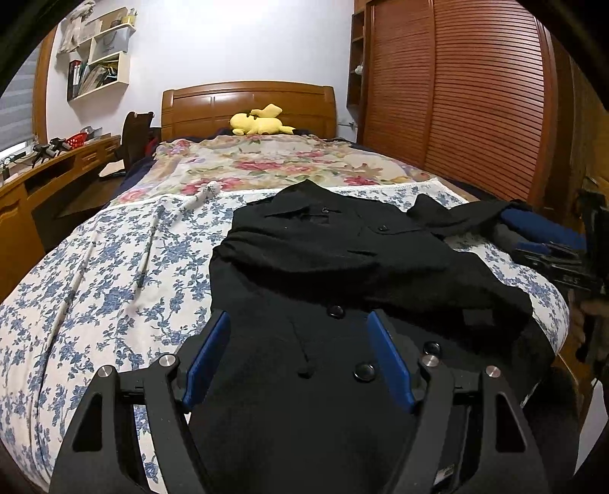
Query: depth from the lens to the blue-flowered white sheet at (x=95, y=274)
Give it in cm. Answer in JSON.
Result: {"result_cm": 29.7}
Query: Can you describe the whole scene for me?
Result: This is a bedroom with a large bed covered in patterned bedding, with a black buttoned garment spread out across the near part. A yellow plush toy lies near the wooden headboard, a wooden desk runs along the left, and a tall wardrobe with slatted doors stands on the right. The gripper's blue-padded fingers reach in from the bottom, and another gripper is partly visible at the right edge.
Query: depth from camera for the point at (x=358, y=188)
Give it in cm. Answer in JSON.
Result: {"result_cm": 69.6}
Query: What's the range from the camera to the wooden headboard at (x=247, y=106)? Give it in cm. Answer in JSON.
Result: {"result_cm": 140.9}
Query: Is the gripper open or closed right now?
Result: It's open.
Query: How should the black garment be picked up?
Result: Pinch a raised fold of the fabric and lift slowly, keeping clear of the hard buttons and the bedding underneath.
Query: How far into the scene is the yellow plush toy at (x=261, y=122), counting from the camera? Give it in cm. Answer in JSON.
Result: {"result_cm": 136.5}
